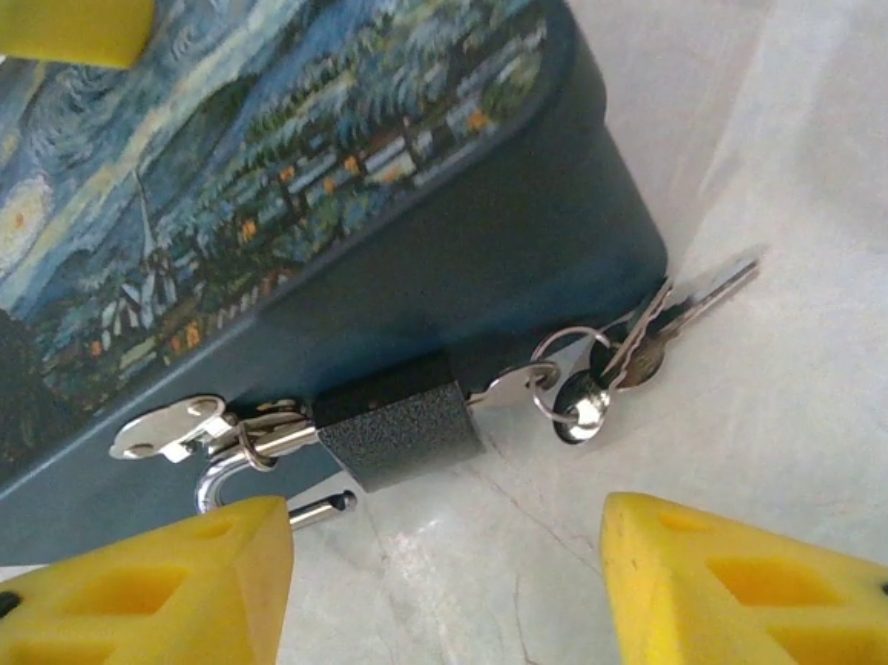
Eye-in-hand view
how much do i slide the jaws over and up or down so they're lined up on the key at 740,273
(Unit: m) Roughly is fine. 0.06 meters to the right, 0.02 meters up
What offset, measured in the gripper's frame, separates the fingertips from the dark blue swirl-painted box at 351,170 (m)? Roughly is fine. 0.01 meters to the left, 0.05 meters up, 0.01 meters forward
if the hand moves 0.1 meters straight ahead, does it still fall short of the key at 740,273 no
